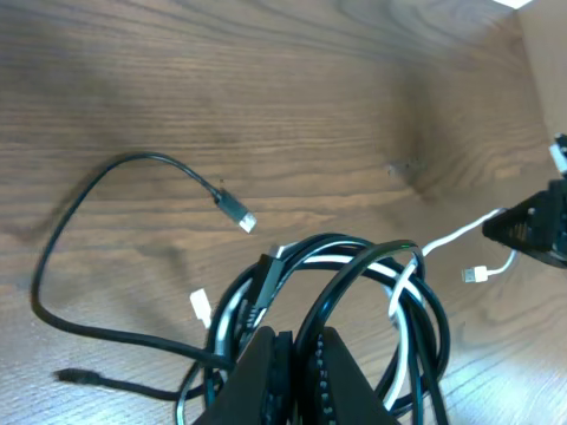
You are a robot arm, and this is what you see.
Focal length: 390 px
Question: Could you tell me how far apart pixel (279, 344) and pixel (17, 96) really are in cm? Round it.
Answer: About 29 cm

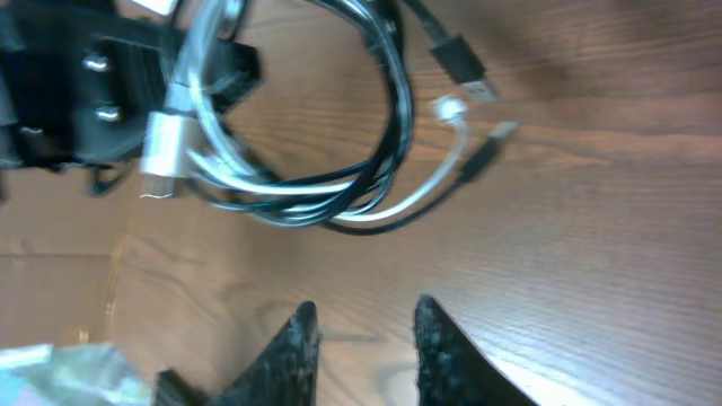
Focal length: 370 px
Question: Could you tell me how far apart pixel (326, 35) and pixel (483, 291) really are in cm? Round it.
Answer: About 37 cm

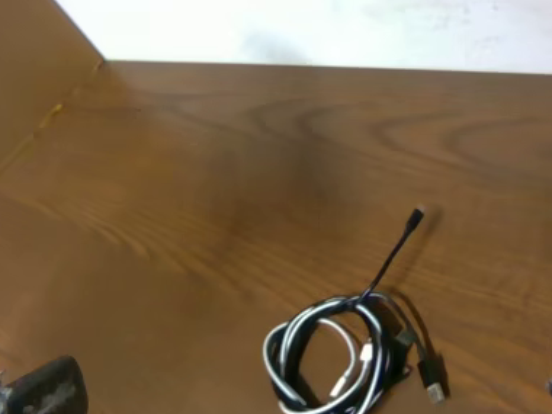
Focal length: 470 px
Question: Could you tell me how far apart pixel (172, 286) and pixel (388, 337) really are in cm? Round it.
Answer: About 27 cm

